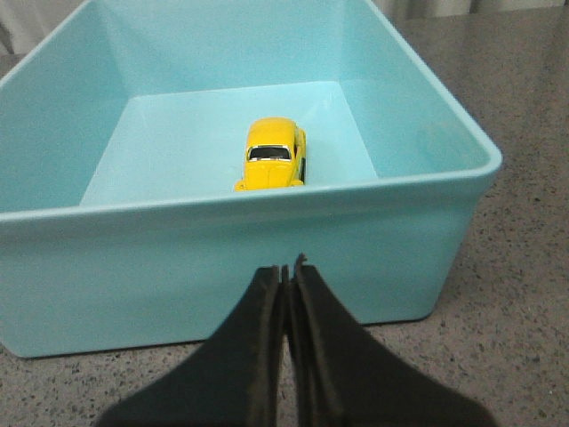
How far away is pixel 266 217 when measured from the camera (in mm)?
163

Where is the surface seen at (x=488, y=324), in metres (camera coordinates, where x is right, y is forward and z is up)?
(0.104, 0.224, -0.067)

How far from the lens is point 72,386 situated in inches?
8.33

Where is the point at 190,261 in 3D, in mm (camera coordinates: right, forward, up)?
(-39, 178, -28)

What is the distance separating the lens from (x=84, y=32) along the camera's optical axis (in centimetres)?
36.2

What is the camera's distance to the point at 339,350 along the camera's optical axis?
7.5 centimetres

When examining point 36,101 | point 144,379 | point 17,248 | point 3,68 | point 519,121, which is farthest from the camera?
point 3,68

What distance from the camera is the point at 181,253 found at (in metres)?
0.174

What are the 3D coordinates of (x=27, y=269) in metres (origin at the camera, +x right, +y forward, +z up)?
(-0.101, 0.172, -0.029)

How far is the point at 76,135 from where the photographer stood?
1.044 feet

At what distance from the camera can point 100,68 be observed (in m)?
0.380

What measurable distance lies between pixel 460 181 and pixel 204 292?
0.115 m

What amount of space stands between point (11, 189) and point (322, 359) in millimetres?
221

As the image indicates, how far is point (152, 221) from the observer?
0.159m

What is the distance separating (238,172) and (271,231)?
17.8 cm

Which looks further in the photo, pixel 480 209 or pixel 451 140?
pixel 480 209

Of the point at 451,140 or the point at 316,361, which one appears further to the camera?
the point at 451,140

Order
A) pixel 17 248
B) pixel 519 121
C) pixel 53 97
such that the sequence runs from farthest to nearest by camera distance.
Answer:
pixel 519 121 → pixel 53 97 → pixel 17 248

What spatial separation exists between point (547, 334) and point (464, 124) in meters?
0.118

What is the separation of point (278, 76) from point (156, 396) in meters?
0.418

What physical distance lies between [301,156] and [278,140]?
27mm

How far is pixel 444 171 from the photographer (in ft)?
0.681
